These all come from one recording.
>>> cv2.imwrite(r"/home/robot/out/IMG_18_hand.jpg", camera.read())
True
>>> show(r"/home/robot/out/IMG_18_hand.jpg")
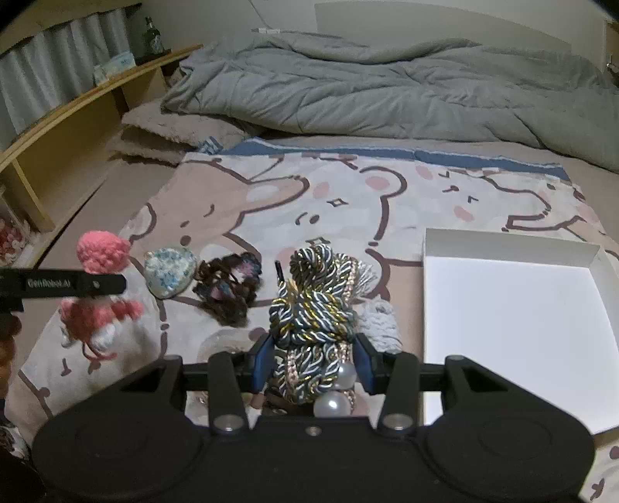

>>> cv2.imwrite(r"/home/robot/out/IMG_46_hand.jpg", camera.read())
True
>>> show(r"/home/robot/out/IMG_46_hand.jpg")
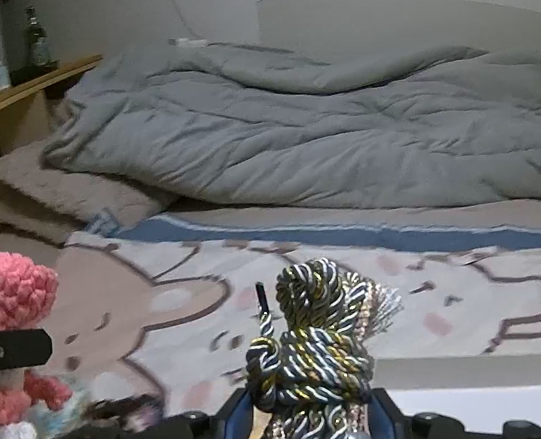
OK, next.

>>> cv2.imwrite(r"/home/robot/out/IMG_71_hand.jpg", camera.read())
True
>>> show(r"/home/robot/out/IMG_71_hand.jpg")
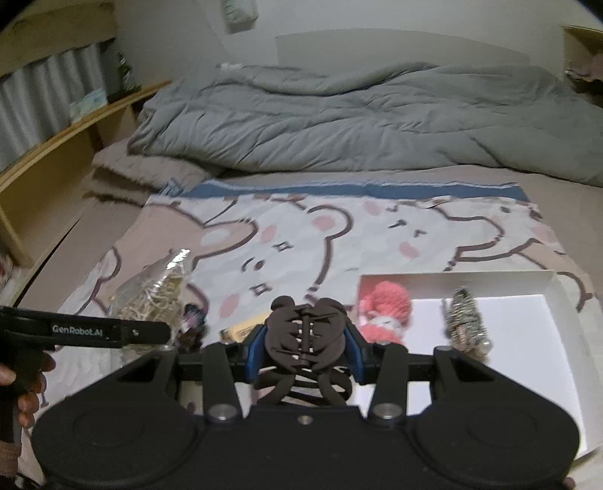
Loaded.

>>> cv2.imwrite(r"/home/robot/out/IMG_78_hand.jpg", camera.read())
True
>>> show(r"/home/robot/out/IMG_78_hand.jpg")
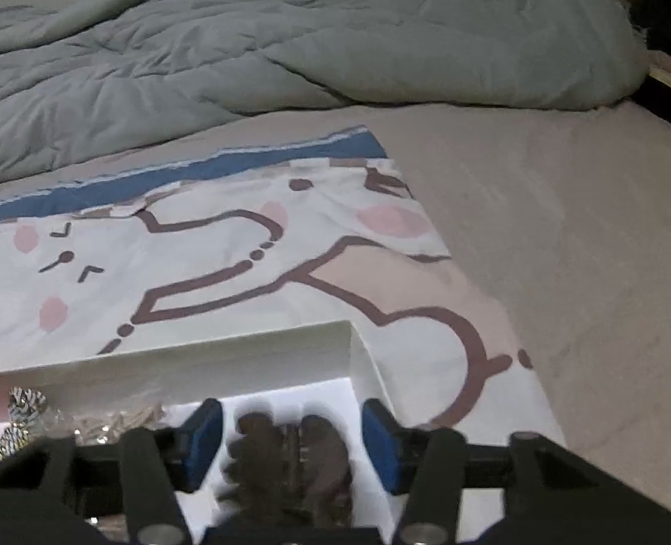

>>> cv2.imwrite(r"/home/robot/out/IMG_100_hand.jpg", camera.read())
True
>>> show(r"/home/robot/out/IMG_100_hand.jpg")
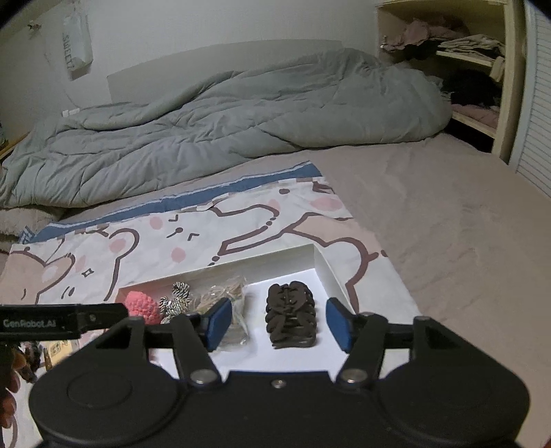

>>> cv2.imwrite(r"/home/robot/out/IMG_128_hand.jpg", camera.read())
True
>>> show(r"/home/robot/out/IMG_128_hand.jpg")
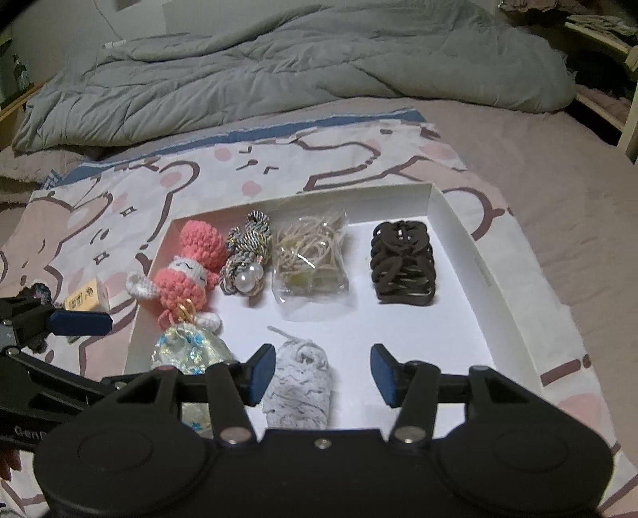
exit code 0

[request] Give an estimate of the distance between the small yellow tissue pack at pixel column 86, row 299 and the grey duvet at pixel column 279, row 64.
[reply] ~0.684 m.
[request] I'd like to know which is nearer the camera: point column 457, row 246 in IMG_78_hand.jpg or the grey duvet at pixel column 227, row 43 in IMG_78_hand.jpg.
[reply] Point column 457, row 246 in IMG_78_hand.jpg.
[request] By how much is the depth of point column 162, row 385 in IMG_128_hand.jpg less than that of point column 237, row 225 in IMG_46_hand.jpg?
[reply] 0.715 m.
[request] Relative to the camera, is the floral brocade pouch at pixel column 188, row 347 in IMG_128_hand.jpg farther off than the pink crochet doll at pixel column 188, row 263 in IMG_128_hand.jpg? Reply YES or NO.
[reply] NO.
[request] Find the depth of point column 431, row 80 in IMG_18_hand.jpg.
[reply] ~0.720 m.
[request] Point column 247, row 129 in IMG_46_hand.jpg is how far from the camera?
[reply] ~0.885 m.
